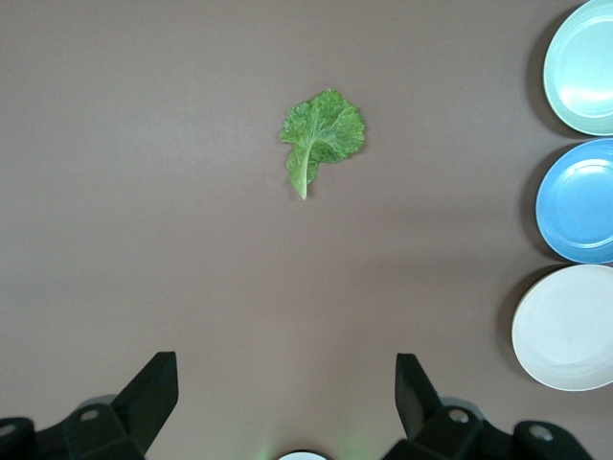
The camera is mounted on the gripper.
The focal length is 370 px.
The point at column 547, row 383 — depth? 0.630 m
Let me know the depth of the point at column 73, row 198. 0.632 m
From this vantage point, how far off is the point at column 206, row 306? 0.658 m
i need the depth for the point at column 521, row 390 0.663 m
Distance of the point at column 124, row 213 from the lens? 0.633 m
